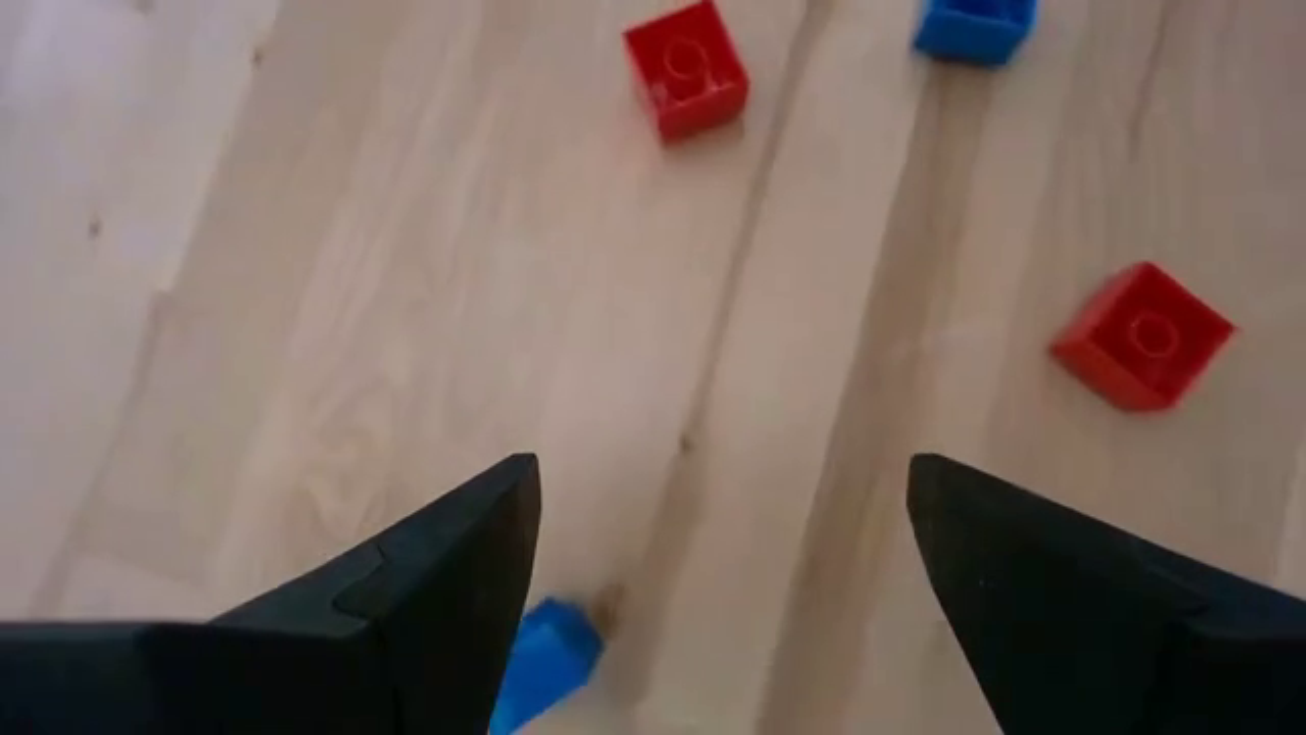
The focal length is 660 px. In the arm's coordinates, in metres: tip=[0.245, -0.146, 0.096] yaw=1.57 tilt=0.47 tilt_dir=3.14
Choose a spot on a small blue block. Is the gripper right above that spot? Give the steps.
Small blue block: pixel (972, 31)
Going straight down, the gripper lands at: (690, 472)
Error right in the picture ≈ 0.089 m
Error up in the picture ≈ 0.138 m
Picture right, in the arm's axes = (cos(yaw), sin(yaw)) = (cos(1.57), sin(1.57)) = (0.001, 1.000)
Picture up, in the arm's axes = (-sin(yaw), cos(yaw)) = (-1.000, 0.001)
Move = error right * picture right + error up * picture up = 0.089 * (0.001, 1.000) + 0.138 * (-1.000, 0.001) = (-0.138, 0.089) m
Target = tip + move = (0.245, -0.146) + (-0.138, 0.089) = (0.107, -0.057) m
Distance to move = sqrt((-0.138)^2 + 0.089^2) = 0.164 m
Lined up (within 0.02 m)? 0.164 >= 0.02, so no
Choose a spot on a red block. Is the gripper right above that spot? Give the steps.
Red block: pixel (1139, 344)
Going straight down, the gripper lands at: (690, 472)
Error right in the picture ≈ 0.129 m
Error up in the picture ≈ 0.037 m
Picture right, in the arm's axes = (cos(yaw), sin(yaw)) = (cos(1.57), sin(1.57)) = (0.001, 1.000)
Picture up, in the arm's axes = (-sin(yaw), cos(yaw)) = (-1.000, 0.001)
Move = error right * picture right + error up * picture up = 0.129 * (0.001, 1.000) + 0.037 * (-1.000, 0.001) = (-0.037, 0.129) m
Target = tip + move = (0.245, -0.146) + (-0.037, 0.129) = (0.208, -0.017) m
Distance to move = sqrt((-0.037)^2 + 0.129^2) = 0.134 m
Lined up (within 0.02 m)? 0.134 >= 0.02, so no
